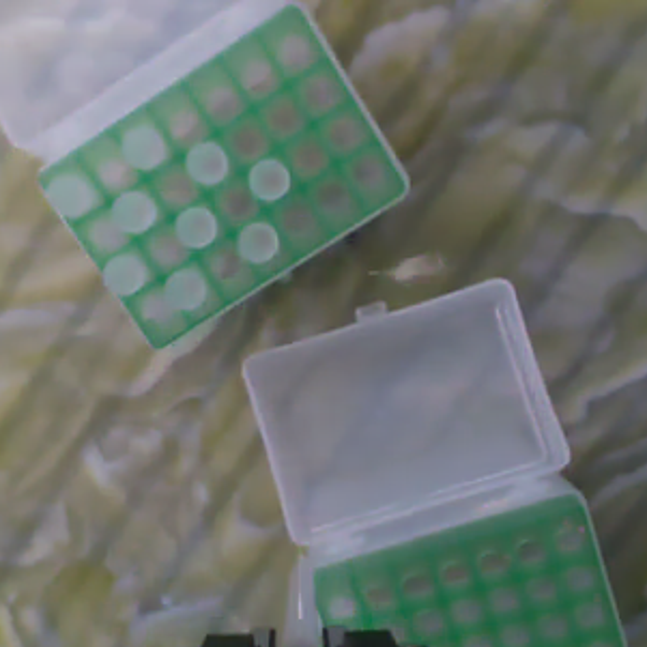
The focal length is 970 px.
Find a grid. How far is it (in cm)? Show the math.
Location: (239, 173)
Endpoints: (99, 267), (356, 95)
Span in pixels = √((356 - 99)² + (267 - 95)²) = 309 px
True span ≈ 11.9 cm
Depth = focal length × true span / span in pixels = 970 × 11.9 / 309 = 37.4 cm
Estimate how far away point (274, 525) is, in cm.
54.7
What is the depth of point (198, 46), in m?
0.370
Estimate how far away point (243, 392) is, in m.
0.531
